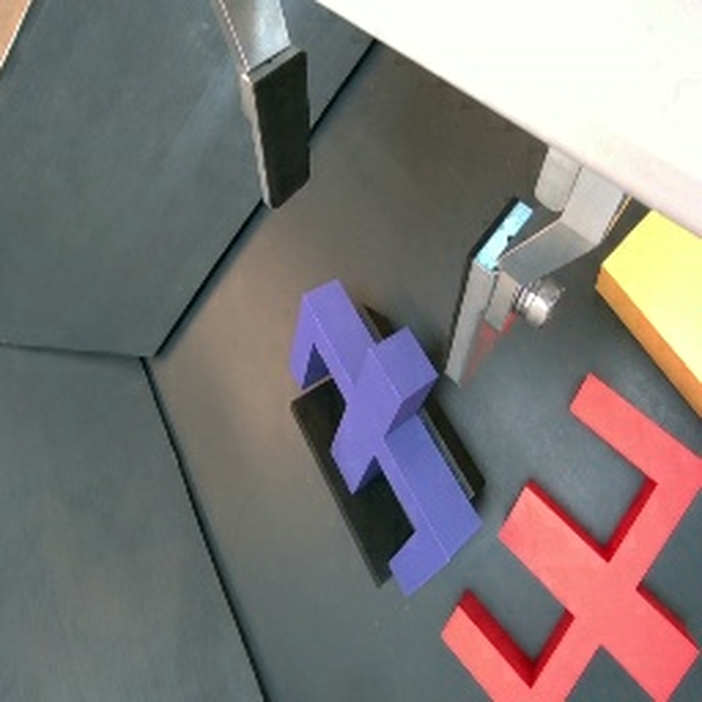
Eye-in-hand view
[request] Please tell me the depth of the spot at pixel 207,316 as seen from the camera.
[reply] 42.8 centimetres
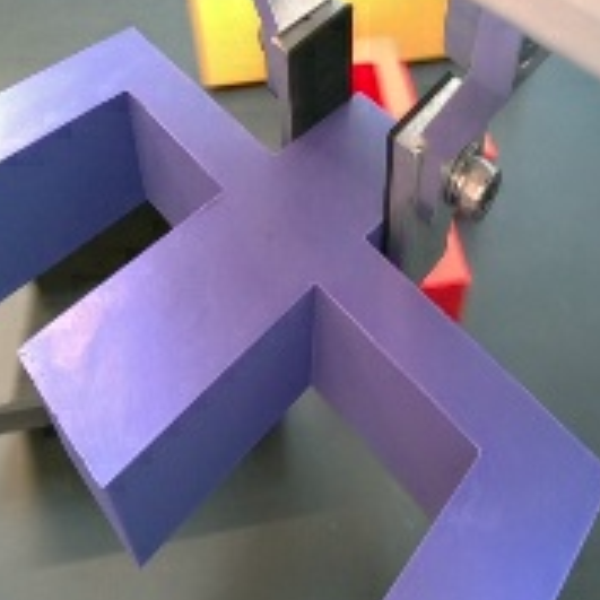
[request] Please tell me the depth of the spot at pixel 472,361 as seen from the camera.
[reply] 11.0 centimetres
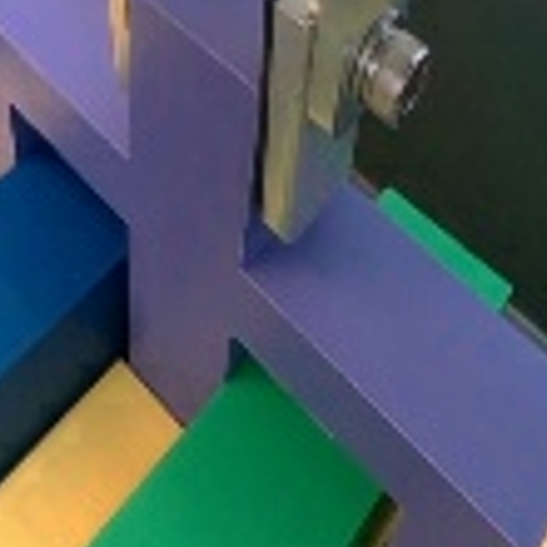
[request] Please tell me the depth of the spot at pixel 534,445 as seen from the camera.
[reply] 13.8 centimetres
